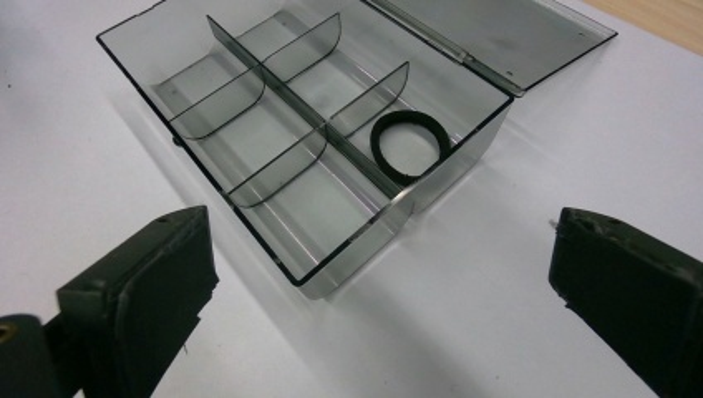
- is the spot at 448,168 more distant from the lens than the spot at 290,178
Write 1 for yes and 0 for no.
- 0
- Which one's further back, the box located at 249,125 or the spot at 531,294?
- The farther one is the box located at 249,125.
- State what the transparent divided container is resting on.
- The transparent divided container is resting on a white surface.
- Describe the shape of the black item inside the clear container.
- The black item is a round ring with an open center.
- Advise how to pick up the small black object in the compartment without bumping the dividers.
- Grip its rim gently from above.
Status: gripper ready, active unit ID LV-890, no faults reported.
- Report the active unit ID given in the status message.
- The active unit ID is LV-890.
